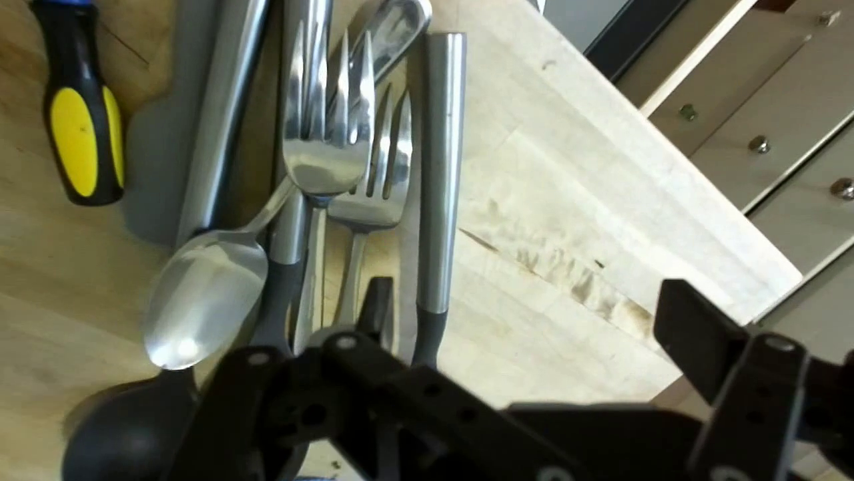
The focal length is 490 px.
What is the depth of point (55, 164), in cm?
24.9
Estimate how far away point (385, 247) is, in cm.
30.6
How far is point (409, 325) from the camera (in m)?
0.340
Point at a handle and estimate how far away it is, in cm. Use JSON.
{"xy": [81, 107], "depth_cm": 21.7}
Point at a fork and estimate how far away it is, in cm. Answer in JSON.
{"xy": [327, 157], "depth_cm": 23.2}
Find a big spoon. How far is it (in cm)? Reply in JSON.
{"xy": [209, 286], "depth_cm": 23.5}
